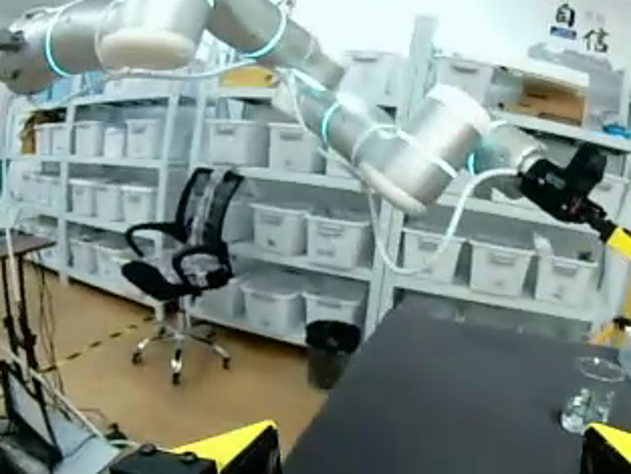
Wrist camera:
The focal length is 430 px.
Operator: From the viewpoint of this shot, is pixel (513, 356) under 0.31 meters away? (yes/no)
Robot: No.
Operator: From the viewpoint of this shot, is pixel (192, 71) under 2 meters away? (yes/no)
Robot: No.
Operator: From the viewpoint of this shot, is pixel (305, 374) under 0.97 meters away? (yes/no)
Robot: No.
